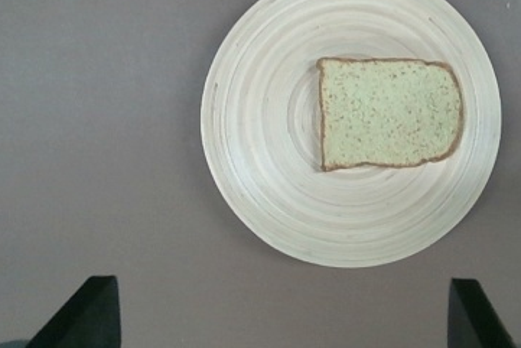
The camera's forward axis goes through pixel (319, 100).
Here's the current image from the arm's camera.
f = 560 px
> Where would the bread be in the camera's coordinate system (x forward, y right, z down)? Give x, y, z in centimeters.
(57.6, 7.6, 1.2)
